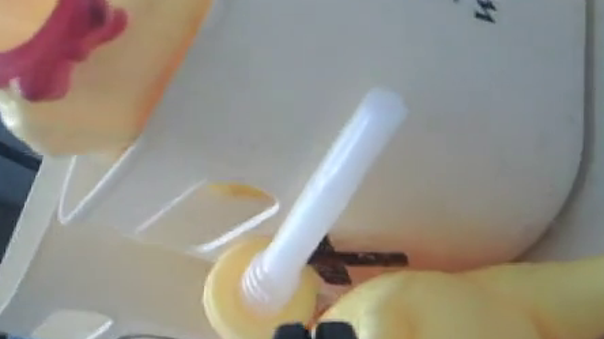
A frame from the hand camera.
The distance from the camera to the white tube @ x=271, y=281 is 214 mm.
A gripper closing on the white tube @ x=271, y=281 needs an opening of about 13 mm.
